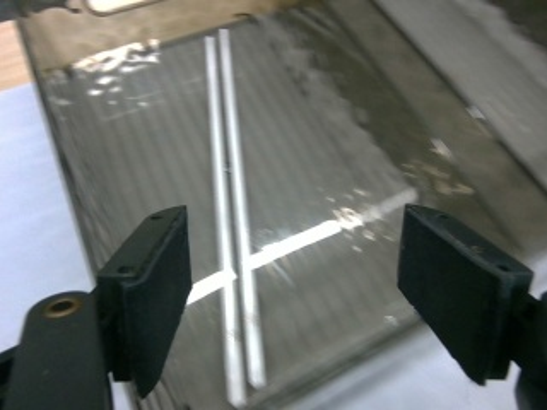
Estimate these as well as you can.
Pixel (465, 260) or pixel (221, 137), farther from camera?
pixel (221, 137)
Distance of pixel (535, 28) from the lens (centimetres)?
28.7
How far is pixel (465, 260) from pixel (221, 137) (centimetres)?
19.4
Depth reading at pixel (385, 393) (centimetres)?
19.3
